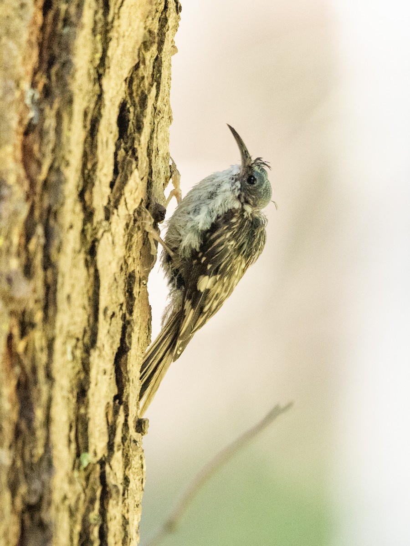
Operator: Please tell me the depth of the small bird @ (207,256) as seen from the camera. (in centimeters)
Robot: ~32.2 centimeters.
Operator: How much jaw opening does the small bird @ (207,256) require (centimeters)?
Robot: ~3.4 centimeters.
